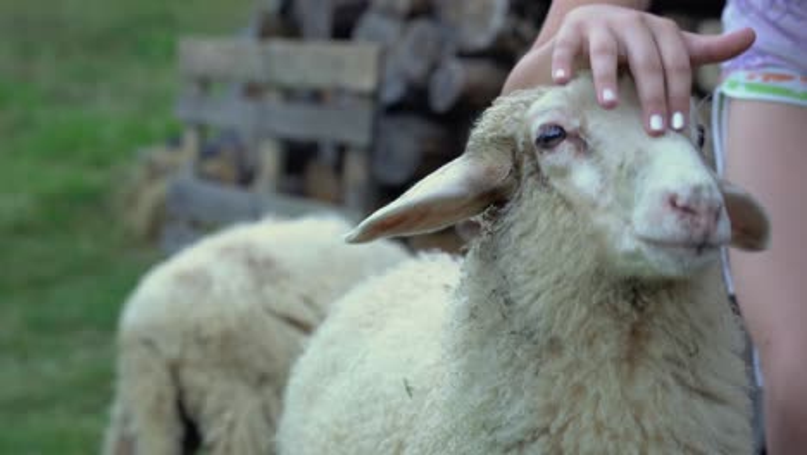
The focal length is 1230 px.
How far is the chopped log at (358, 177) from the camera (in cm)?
589.5
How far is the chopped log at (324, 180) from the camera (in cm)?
680.7
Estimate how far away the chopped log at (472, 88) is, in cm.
531.6
